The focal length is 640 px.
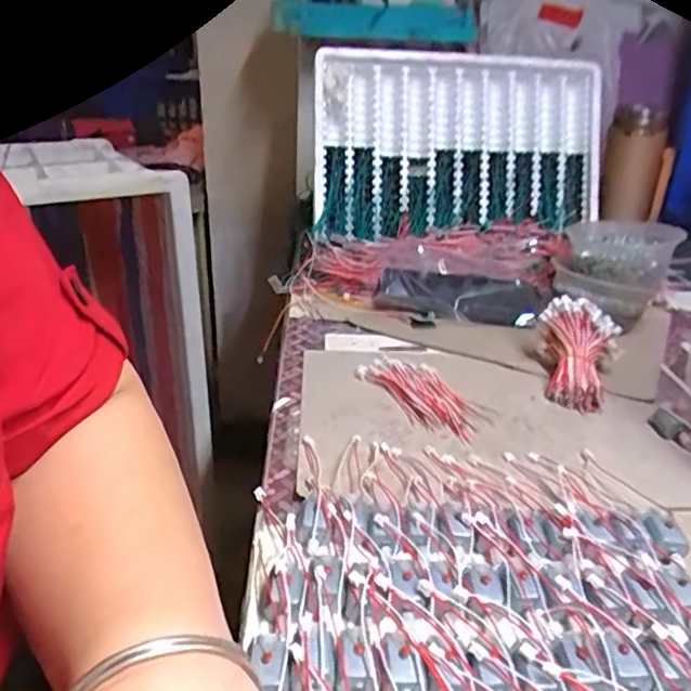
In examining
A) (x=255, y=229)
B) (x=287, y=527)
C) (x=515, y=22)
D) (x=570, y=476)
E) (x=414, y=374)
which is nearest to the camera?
(x=287, y=527)

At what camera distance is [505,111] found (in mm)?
820

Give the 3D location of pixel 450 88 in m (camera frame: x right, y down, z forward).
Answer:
(0.130, -0.319, 0.790)

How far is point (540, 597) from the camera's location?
1.034 feet

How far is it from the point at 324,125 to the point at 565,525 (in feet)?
1.854

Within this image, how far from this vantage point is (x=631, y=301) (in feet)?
2.051

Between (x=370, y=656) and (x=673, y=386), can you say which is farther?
(x=673, y=386)

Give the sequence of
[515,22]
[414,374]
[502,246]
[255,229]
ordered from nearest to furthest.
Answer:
[414,374]
[502,246]
[515,22]
[255,229]

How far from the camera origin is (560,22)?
0.971 metres

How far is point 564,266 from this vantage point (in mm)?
687

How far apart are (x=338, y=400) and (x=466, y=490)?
0.144m

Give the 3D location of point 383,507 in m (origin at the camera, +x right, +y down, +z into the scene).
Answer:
(0.022, 0.094, 0.369)

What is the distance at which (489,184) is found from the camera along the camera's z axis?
0.799m

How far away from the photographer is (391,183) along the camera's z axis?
774 mm

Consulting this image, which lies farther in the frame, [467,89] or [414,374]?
[467,89]

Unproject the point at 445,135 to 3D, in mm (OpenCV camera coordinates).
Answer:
(123, -258, 785)

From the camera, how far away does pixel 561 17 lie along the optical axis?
38.54 inches

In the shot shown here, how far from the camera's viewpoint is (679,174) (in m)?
1.296

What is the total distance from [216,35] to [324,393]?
929mm

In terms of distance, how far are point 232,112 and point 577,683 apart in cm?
118.7

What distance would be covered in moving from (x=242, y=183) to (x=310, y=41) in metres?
0.373

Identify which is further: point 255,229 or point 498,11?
point 255,229

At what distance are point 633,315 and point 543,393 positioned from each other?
0.176 m
